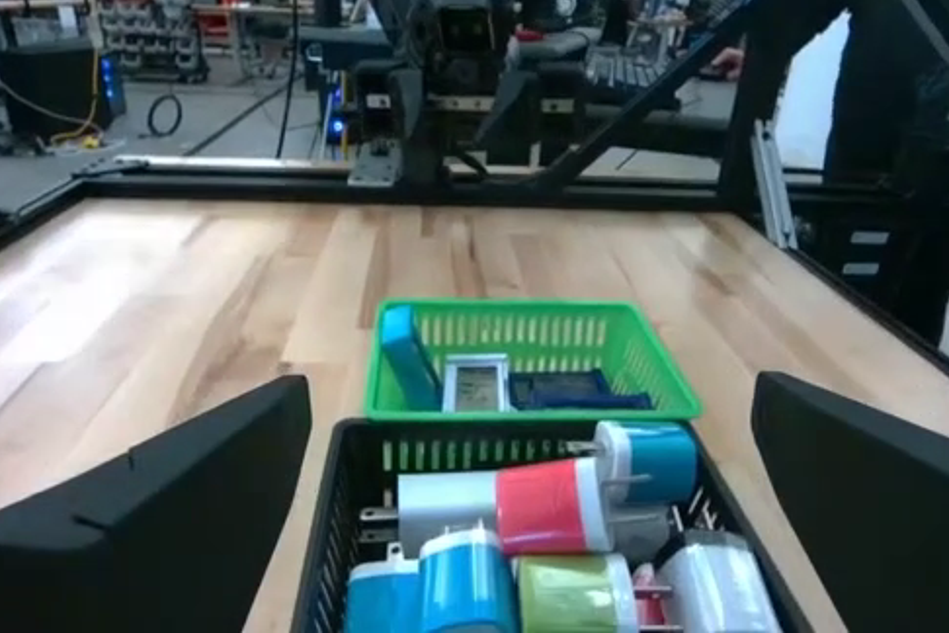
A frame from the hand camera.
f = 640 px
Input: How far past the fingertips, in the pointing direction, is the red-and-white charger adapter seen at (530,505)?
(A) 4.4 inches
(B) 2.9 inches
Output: B
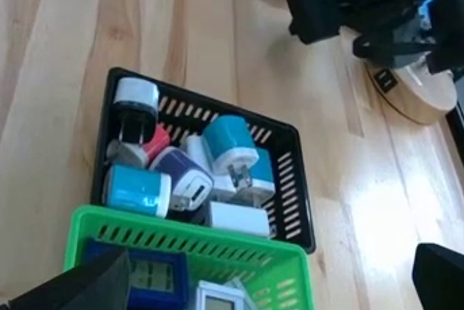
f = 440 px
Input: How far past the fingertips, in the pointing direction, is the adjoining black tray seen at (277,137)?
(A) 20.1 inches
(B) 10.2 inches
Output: B
